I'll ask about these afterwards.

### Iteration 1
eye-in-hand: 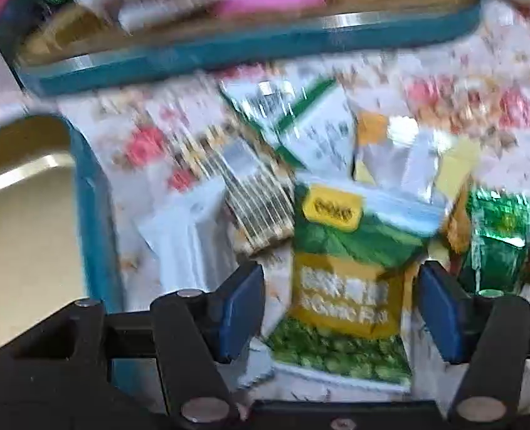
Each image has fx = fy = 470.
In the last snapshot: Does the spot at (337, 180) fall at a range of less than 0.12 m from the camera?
no
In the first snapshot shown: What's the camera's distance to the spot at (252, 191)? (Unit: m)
0.19 m

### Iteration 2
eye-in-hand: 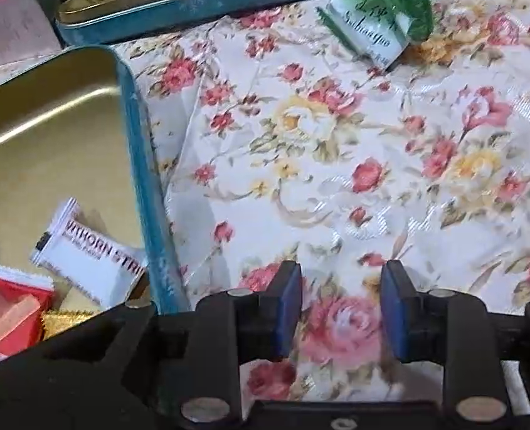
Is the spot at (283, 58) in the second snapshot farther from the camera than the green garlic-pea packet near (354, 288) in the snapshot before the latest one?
yes
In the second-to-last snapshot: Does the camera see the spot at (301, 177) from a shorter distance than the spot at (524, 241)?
no
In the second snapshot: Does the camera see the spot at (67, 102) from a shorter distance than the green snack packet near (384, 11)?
no
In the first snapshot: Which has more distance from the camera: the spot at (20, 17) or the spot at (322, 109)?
the spot at (20, 17)
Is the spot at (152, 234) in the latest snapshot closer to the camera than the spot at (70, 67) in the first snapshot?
yes
